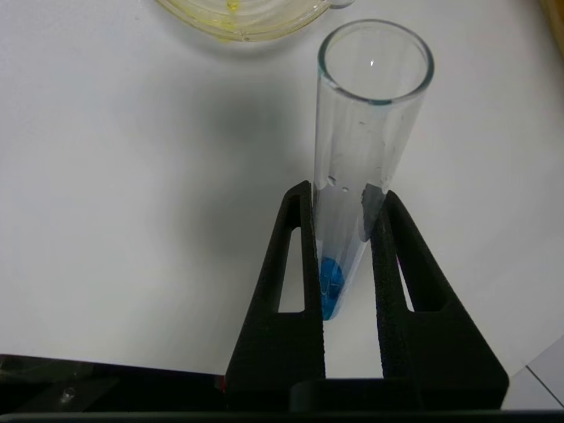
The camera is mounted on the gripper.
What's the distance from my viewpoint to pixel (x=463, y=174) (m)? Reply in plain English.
From where the picture was taken, pixel (x=463, y=174) is about 0.285m away.
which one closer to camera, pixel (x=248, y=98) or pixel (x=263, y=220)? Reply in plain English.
Of pixel (x=263, y=220) and pixel (x=248, y=98), the one nearer the lens is pixel (x=248, y=98).
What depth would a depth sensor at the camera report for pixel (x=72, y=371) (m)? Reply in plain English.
The photo places pixel (x=72, y=371) at a depth of 0.342m.
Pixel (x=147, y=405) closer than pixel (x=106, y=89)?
no
